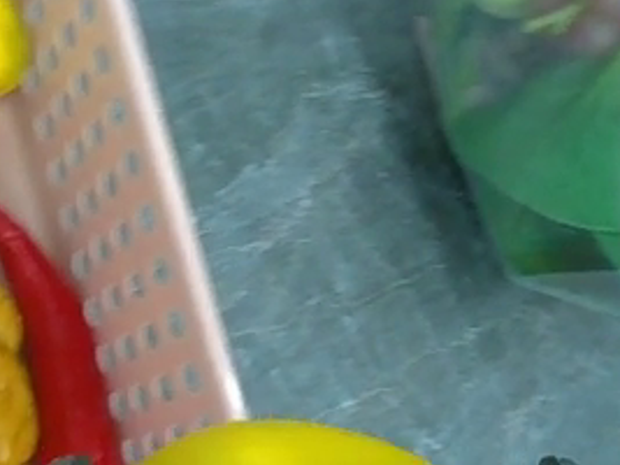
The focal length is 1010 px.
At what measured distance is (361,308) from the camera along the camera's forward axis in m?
0.386

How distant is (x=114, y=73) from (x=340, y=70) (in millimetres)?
154

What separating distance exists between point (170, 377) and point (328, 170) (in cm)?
14.4

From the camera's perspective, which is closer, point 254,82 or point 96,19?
point 96,19

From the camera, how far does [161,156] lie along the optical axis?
0.266 meters

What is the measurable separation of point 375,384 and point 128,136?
0.153 metres

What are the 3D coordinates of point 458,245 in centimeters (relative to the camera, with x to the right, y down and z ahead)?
(6.2, 0.6, 42.0)

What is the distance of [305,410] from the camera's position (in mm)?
361

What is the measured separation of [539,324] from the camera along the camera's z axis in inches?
16.99

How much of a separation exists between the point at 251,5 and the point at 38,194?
12.4 cm

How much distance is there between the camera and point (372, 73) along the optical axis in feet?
1.386

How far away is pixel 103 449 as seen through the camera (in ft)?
0.965

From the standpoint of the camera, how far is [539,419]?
41.6 centimetres

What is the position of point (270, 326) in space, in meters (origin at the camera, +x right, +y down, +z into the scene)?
(-0.014, 0.035, 0.364)

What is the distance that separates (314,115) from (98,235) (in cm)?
13.1

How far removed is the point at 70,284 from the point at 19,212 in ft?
0.100

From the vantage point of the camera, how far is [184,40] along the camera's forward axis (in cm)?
38.1

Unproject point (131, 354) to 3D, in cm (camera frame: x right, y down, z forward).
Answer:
(-5.3, 3.6, 29.5)

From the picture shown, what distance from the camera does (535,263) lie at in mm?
355
